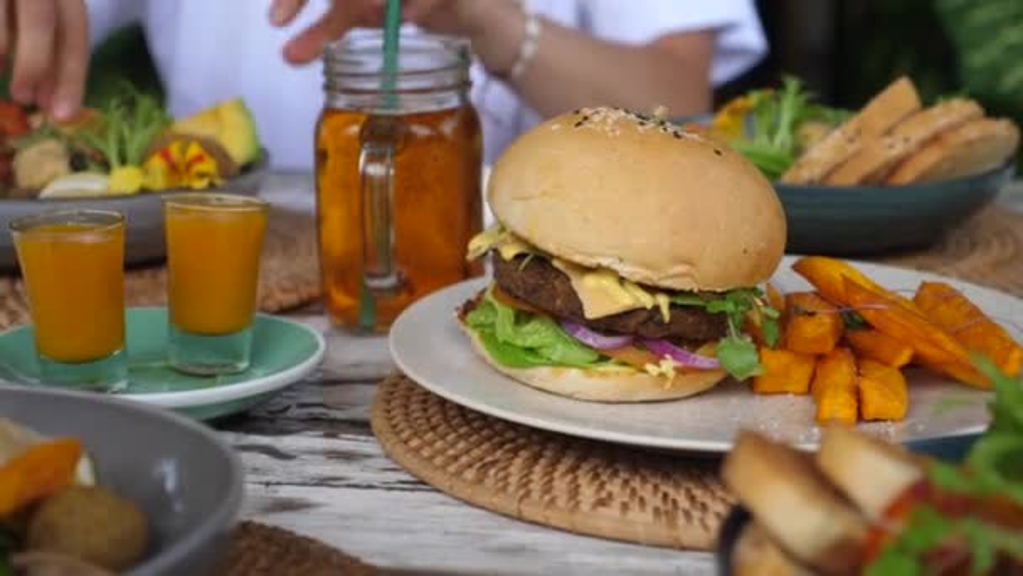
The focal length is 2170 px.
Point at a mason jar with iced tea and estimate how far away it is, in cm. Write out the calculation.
Position in the image: (396, 176)
Edges: (382, 327), (406, 31)
Apparent size = sqrt((406 - 382)**2 + (327 - 31)**2) = 297 px
Actual size ~ 14.1 cm
Depth = focal length * actual size / apparent size = 2170 * 14.1 / 297 = 103.0 cm
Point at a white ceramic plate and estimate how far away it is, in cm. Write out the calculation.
Position in the image: (694, 415)
Edges: (396, 359), (986, 394)
Apparent size = sqrt((986 - 396)**2 + (394 - 359)**2) = 591 px
Actual size ~ 23.8 cm
Depth = focal length * actual size / apparent size = 2170 * 23.8 / 591 = 87.4 cm
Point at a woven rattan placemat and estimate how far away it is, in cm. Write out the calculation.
Position in the image: (551, 474)
Edges: (372, 423), (719, 521)
Apparent size = sqrt((719 - 372)**2 + (521 - 423)**2) = 361 px
Actual size ~ 13.8 cm
Depth = focal length * actual size / apparent size = 2170 * 13.8 / 361 = 83.0 cm
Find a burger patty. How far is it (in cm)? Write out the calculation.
Position in the image: (569, 305)
Edges: (495, 275), (722, 336)
Apparent size = sqrt((722 - 495)**2 + (336 - 275)**2) = 235 px
Actual size ~ 9.8 cm
Depth = focal length * actual size / apparent size = 2170 * 9.8 / 235 = 90.5 cm
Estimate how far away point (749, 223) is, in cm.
90.1
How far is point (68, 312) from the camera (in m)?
0.887
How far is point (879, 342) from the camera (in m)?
0.899
